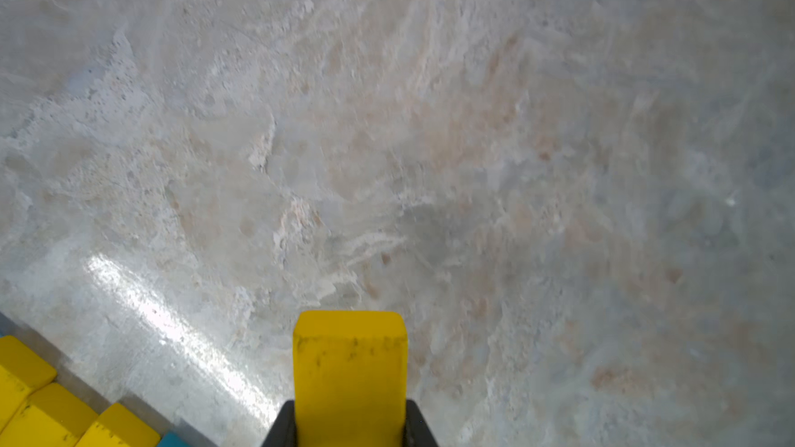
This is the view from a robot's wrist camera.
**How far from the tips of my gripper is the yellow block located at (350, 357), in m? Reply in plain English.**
Estimated at 0.028 m.

